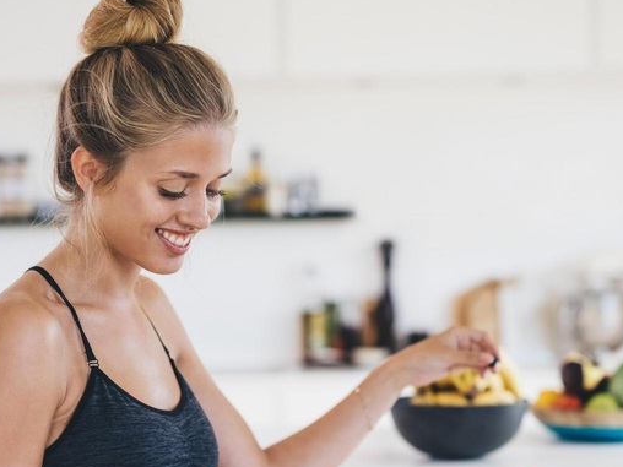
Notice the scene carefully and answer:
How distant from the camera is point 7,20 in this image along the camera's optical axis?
4.16m

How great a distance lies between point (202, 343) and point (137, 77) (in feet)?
9.97

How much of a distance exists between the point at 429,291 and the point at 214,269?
0.85 meters

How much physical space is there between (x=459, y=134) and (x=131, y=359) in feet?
9.95

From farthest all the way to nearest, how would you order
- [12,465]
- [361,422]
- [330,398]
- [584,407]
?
[330,398] → [584,407] → [361,422] → [12,465]

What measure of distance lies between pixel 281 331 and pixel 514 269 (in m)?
0.95

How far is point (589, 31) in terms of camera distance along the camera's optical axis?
13.1 ft

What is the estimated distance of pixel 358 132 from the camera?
4.42m

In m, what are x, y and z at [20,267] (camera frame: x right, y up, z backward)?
(-1.17, -0.14, -4.55)

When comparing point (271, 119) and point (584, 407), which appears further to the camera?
point (271, 119)

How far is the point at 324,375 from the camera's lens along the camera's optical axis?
3.89m

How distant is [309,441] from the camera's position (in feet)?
6.10

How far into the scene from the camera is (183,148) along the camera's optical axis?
4.78 feet

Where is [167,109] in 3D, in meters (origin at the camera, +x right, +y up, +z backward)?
(-0.18, 0.16, -1.45)

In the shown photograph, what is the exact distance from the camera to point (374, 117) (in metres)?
4.42

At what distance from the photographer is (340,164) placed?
4.43 metres

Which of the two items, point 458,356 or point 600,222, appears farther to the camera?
point 600,222

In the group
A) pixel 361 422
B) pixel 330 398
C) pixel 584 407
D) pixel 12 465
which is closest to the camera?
pixel 12 465

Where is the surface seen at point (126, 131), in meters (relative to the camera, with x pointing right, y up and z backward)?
(-0.23, 0.13, -1.43)

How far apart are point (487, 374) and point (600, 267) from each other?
2103mm

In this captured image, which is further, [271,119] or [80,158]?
[271,119]

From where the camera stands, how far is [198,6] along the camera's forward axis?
409 centimetres

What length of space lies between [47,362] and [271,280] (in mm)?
3110
